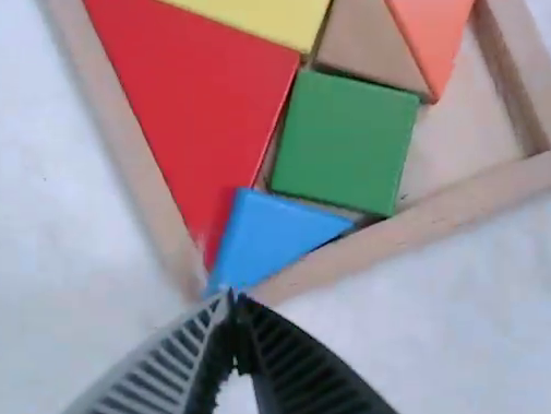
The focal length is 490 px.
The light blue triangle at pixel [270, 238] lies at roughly 13.9 centimeters from the camera.
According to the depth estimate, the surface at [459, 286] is 14.9 centimeters from the camera.
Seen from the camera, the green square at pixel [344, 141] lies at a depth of 13.9 centimeters.
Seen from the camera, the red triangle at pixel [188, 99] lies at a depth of 13.9 centimeters.
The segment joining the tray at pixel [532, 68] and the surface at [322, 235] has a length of 7.4 centimeters.
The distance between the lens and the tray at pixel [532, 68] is 14.0 centimeters.
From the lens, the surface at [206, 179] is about 14.0 centimeters away.
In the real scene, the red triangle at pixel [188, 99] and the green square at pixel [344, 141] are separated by 4.5 centimeters, point to point.
